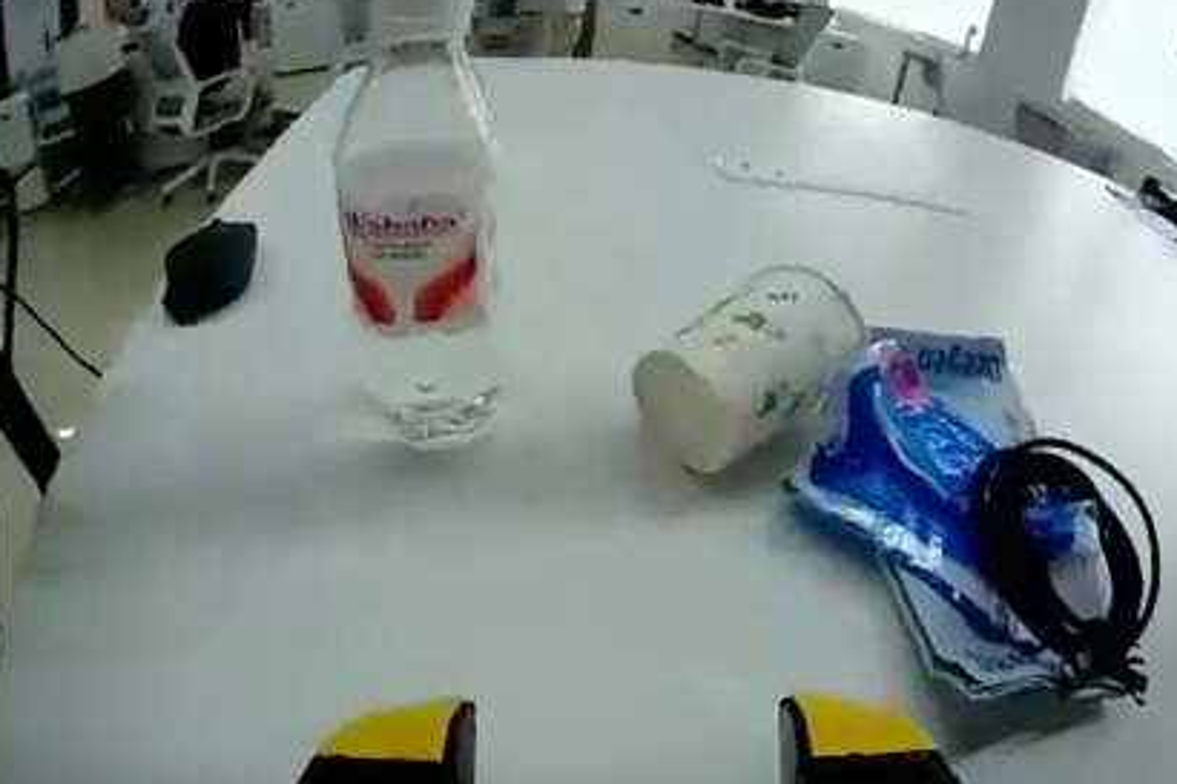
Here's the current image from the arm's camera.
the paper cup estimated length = 0.098 meters
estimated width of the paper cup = 0.053 meters
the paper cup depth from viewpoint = 0.215 meters
